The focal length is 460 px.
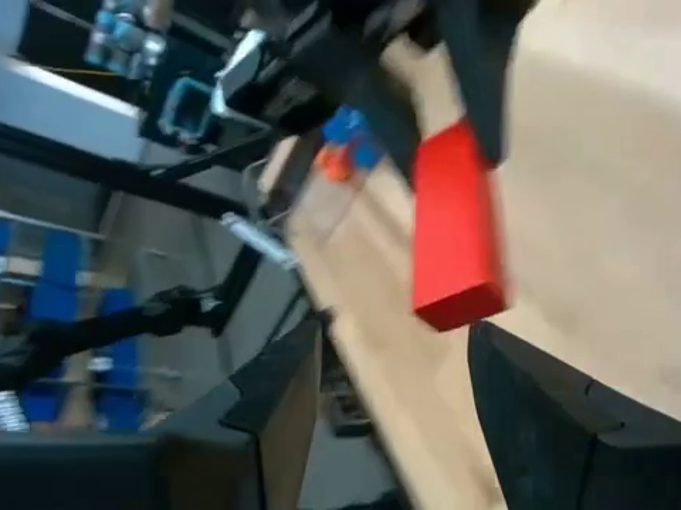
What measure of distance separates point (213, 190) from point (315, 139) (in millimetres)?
200

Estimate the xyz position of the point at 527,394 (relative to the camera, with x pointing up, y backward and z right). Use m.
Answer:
(-0.023, -0.074, 0.031)

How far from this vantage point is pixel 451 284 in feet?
0.391

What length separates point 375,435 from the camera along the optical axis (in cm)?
52.8

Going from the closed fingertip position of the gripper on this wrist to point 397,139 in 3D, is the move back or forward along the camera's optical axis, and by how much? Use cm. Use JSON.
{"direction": "forward", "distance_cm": 6.3}

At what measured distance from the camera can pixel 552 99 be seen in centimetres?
43.9

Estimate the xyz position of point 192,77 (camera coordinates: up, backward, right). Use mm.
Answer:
(1008, -2615, -839)

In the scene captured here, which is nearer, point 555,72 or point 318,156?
point 555,72

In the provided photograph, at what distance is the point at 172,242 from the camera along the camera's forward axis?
12.909 feet

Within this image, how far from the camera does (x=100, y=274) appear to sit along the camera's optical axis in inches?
151.44

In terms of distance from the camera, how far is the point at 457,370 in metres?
0.456

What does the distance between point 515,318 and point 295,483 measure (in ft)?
1.233

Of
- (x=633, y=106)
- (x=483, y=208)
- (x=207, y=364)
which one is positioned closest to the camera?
(x=483, y=208)

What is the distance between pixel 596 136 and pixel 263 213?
61.7cm

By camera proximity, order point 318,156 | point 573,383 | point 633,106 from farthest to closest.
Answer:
point 318,156 > point 633,106 > point 573,383

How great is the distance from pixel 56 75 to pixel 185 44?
195.1 centimetres

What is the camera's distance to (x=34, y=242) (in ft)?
12.388

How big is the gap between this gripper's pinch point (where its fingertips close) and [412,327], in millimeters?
424

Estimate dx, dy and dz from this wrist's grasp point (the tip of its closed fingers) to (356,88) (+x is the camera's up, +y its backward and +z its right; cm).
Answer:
(8.4, -7.1, -0.6)

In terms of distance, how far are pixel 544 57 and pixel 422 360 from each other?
337mm

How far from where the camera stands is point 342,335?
2.055 feet

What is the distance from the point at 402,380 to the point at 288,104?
37.0 cm

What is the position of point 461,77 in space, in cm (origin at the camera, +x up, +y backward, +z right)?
(6.0, -15.4, 4.1)

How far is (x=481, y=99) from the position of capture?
150 millimetres

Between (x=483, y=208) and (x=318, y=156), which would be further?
(x=318, y=156)

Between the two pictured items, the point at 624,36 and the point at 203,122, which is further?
the point at 203,122

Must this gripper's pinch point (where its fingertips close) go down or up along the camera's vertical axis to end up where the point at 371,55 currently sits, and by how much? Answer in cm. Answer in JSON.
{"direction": "up", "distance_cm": 10.0}
